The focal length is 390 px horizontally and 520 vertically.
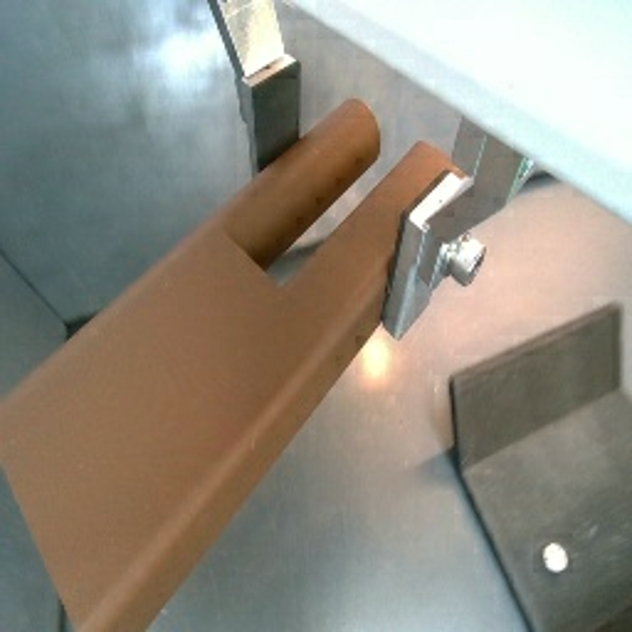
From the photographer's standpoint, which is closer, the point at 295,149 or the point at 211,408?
the point at 211,408

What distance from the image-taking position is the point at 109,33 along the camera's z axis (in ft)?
0.795

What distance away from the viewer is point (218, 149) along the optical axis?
263 millimetres

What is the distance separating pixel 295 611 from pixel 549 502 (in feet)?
0.458

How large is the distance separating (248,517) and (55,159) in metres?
0.202

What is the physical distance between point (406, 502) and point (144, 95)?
247mm

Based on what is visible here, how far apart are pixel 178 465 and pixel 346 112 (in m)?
0.132

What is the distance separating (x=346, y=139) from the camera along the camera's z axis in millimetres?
170

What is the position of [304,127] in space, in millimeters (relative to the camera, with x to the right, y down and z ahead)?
(-3, -103, 277)

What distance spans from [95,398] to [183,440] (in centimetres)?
2.8

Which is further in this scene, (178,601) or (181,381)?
(178,601)

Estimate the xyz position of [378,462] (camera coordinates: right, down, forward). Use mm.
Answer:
(40, 61, 219)

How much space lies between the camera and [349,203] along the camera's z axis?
0.952 feet

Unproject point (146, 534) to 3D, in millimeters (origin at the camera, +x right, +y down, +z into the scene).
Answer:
(-39, 39, 93)

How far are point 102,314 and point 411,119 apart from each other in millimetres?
254

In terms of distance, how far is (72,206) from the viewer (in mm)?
244

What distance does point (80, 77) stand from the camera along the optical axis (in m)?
0.240

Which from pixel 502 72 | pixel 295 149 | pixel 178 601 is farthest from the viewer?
pixel 178 601

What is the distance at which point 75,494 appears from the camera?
0.097m

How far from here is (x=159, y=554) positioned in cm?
9.2

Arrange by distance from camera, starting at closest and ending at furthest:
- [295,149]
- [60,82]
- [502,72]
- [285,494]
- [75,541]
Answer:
[502,72] < [75,541] < [295,149] < [285,494] < [60,82]

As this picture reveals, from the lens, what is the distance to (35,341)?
22.5 centimetres
